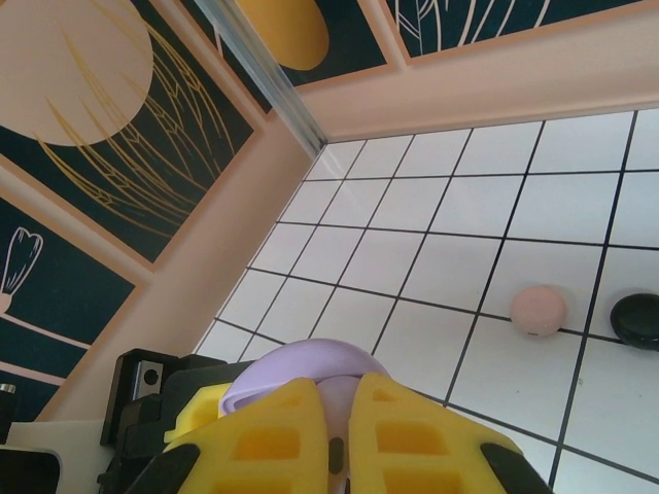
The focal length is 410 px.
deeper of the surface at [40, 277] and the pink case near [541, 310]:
surface at [40, 277]
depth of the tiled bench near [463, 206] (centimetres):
52.9
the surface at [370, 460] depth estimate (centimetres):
5.9
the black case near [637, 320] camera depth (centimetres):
33.1
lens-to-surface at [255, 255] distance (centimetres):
71.2
